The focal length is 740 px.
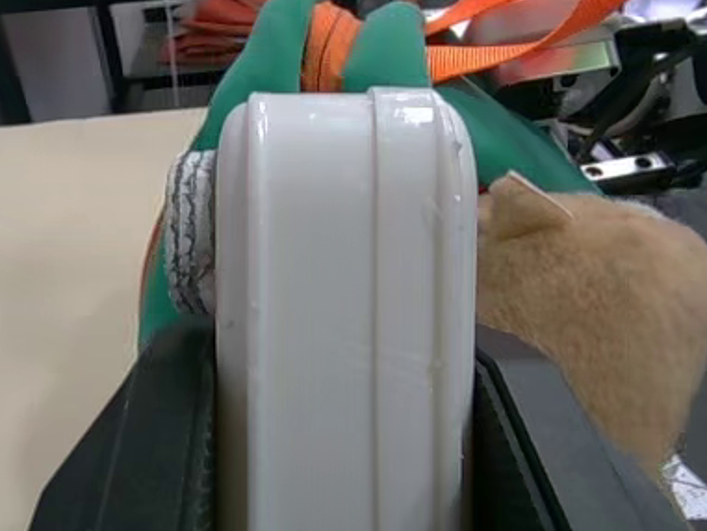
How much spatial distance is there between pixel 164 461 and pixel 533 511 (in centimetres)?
3.1

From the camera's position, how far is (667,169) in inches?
13.52

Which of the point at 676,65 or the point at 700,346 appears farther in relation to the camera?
the point at 676,65

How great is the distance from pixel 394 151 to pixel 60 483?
0.149 feet

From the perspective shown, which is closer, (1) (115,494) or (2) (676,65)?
(1) (115,494)

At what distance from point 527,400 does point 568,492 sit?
1.2cm

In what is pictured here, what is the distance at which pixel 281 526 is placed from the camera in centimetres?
7.0

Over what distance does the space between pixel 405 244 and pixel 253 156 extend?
1.8cm

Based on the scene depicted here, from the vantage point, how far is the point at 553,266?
145 mm

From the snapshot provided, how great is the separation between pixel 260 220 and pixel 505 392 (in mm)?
29

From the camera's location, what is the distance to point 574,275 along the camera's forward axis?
143 millimetres

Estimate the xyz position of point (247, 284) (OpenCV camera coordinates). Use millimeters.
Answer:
(-11, 2, 73)

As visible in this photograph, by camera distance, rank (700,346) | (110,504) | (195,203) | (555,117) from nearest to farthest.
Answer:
(110,504)
(195,203)
(700,346)
(555,117)

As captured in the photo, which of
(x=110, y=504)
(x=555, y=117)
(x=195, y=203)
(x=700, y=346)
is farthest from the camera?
(x=555, y=117)

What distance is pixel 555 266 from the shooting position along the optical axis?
144mm

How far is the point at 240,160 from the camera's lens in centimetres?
7.5

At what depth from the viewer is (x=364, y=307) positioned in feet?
0.241

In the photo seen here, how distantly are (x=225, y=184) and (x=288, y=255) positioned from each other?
1.1 cm

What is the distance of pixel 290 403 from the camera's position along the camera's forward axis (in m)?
0.071

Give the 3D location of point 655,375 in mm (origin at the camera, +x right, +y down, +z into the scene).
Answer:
(54, 20, 137)

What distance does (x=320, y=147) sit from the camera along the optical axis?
0.249 ft

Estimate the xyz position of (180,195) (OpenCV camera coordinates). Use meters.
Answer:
(-0.021, -0.008, 0.088)

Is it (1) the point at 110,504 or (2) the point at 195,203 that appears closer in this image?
(1) the point at 110,504
